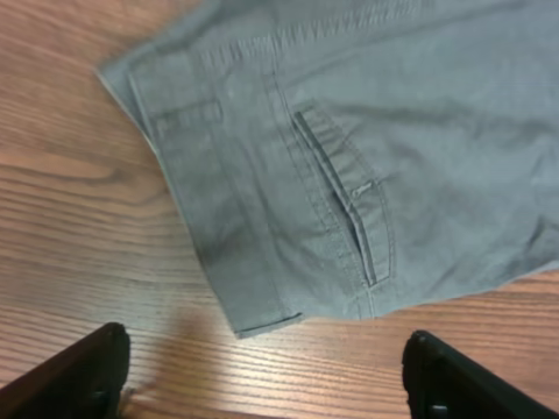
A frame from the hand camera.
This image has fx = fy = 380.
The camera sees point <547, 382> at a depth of 36.7 centimeters.
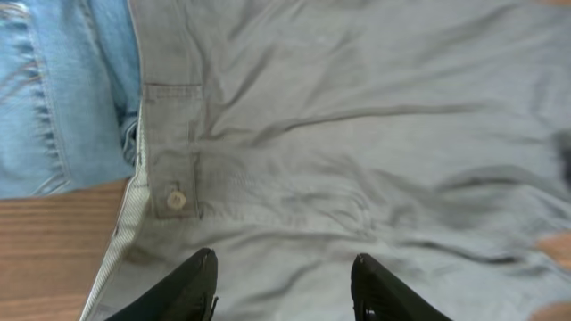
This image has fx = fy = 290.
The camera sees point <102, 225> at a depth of 25.3 centimeters.
